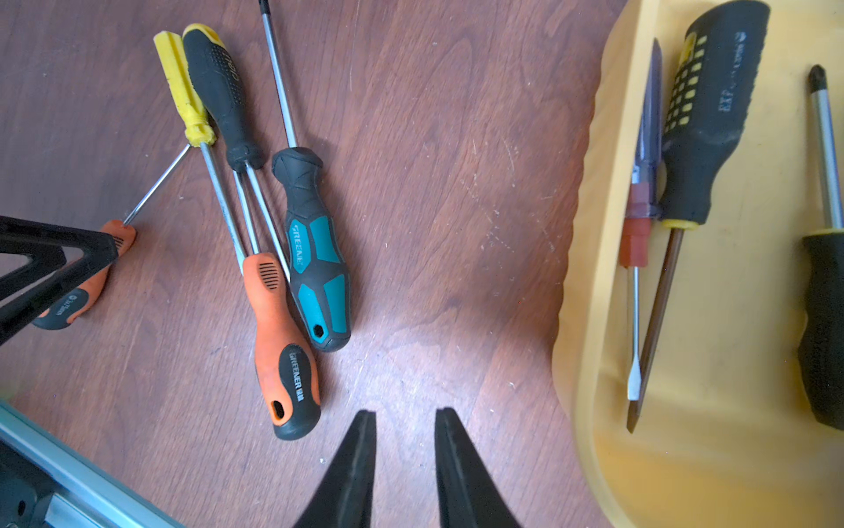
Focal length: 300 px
- Sharing only one half of the picture, left or right, which half would mostly leave out the screwdriver seen at (725,37)? Return JSON.
- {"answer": "left"}
- To line up the gripper with the screwdriver seen at (725,37), which way, left or right, should the screwdriver seen at (725,37) be moved in the camera's view? Return JSON.
- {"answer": "left"}
